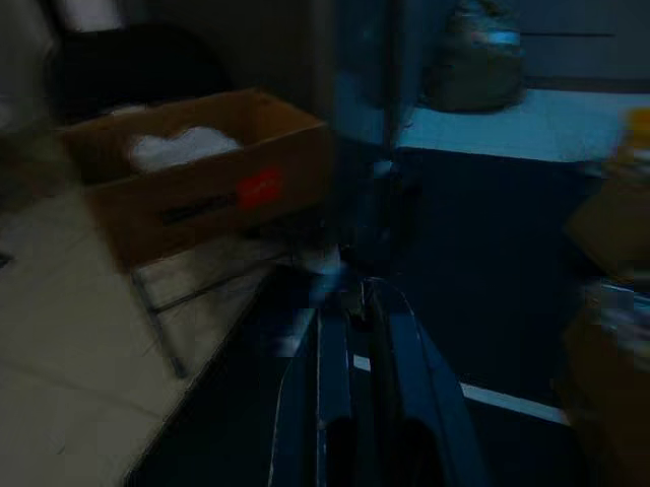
- closer to viewer the spot at pixel column 280, row 145 vs the spot at pixel column 95, row 112: The spot at pixel column 280, row 145
- d(the spot at pixel column 76, row 57, the spot at pixel column 596, row 299): 1.17 meters
- nearer the camera, the spot at pixel column 561, row 427 or the spot at pixel column 596, row 299: The spot at pixel column 596, row 299
